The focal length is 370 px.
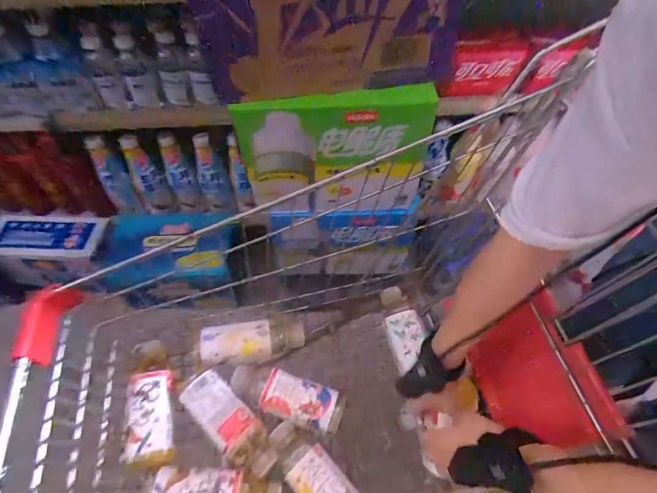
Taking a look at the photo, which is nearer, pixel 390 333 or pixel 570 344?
pixel 570 344

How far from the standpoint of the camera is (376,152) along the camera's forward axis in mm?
651

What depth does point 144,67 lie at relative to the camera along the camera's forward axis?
2.397 ft

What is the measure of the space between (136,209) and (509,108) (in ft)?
3.43

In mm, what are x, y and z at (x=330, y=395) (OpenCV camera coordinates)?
(2, 231, 579)

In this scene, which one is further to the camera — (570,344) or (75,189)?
(75,189)

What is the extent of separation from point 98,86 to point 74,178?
35.1 centimetres

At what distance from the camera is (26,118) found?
0.84 meters

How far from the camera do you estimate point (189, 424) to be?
0.60 metres

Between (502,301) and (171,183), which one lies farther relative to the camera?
(171,183)

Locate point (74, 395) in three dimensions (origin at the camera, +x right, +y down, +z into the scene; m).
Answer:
(-0.324, 0.190, 0.475)

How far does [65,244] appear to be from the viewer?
3.366 feet

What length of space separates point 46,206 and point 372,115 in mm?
1021

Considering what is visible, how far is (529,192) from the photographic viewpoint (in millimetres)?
315

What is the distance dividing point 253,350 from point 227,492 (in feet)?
0.65

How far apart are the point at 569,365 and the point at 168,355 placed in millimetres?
582

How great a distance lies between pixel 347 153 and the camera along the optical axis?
2.105ft

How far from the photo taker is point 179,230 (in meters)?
1.06

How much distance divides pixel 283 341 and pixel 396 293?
24.2 cm

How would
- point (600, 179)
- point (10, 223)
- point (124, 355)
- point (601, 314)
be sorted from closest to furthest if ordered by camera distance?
point (600, 179) < point (601, 314) < point (124, 355) < point (10, 223)

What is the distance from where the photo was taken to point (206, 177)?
1039 mm

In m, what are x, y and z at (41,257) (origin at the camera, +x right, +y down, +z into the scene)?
(-0.778, 0.029, 1.010)

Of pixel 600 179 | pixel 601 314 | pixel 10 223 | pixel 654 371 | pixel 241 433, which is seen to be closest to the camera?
pixel 600 179
